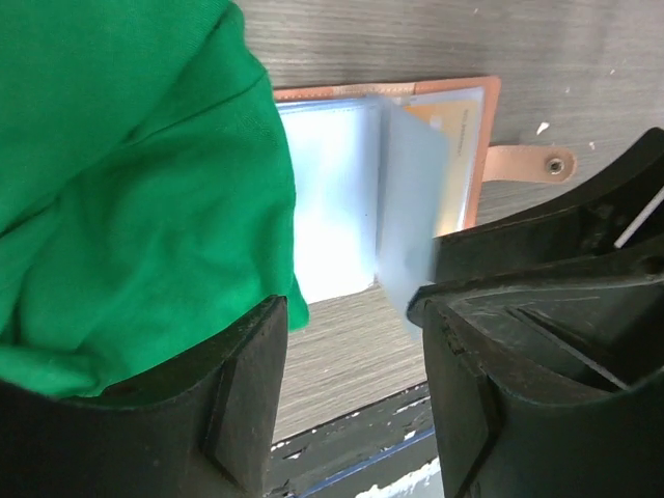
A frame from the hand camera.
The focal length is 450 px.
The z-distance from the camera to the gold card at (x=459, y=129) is 241 mm.
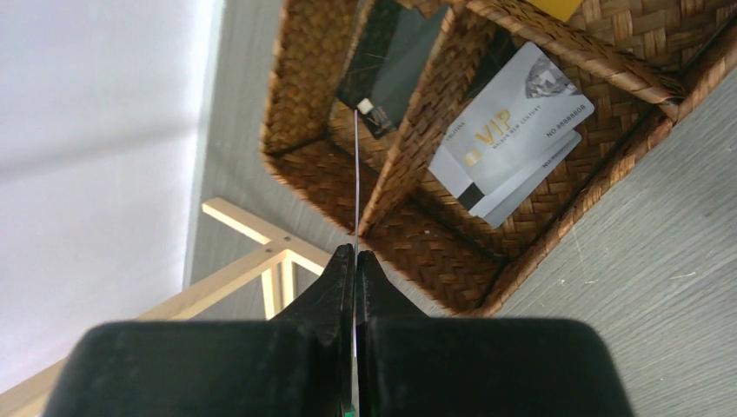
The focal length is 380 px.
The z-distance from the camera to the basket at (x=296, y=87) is 256 mm.
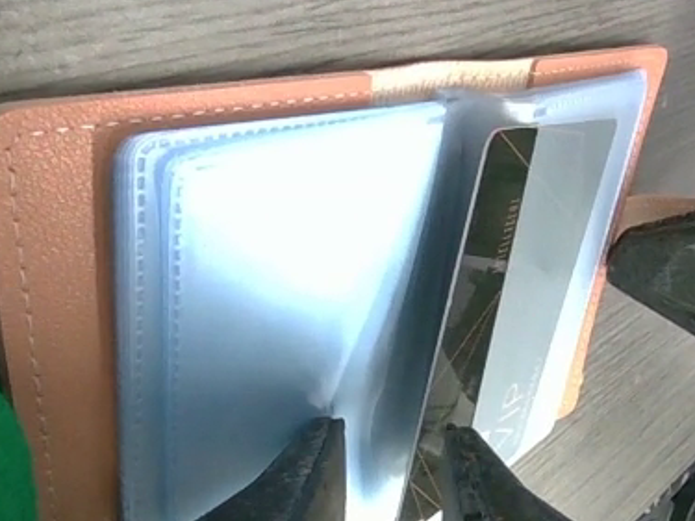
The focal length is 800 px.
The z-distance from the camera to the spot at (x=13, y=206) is 96 mm.
